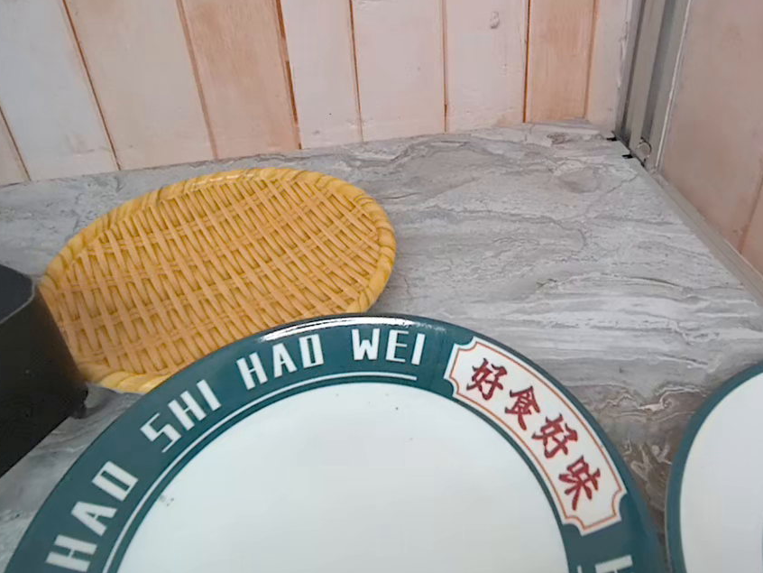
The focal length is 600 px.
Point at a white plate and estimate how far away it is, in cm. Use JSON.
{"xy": [374, 517], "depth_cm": 22.7}
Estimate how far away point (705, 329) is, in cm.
30.2
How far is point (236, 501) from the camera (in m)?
0.222
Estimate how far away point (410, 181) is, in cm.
42.0
